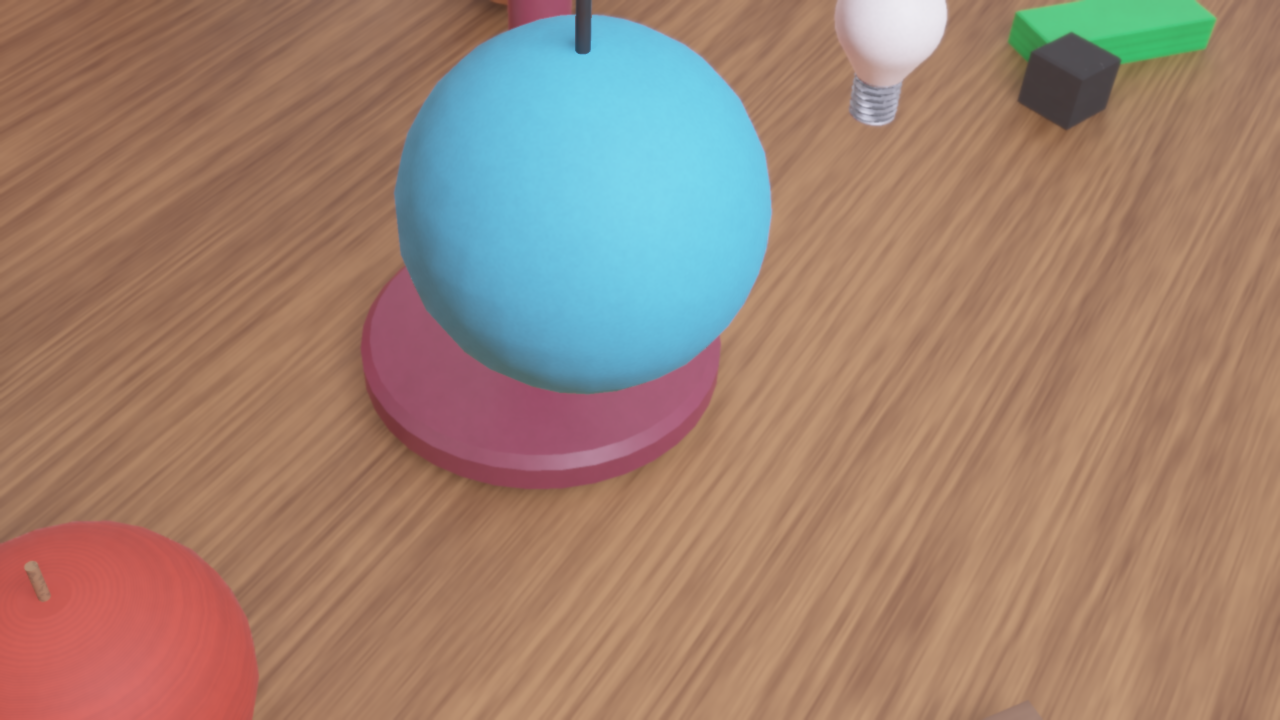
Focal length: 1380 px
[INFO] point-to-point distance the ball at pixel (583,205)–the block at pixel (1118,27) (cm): 42
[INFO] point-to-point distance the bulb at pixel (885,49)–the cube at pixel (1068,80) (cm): 23
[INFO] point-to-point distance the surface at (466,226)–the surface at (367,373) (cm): 20
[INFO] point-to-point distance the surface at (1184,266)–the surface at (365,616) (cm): 30
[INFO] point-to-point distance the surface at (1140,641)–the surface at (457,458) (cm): 19
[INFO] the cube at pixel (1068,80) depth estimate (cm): 52
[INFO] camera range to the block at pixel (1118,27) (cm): 56
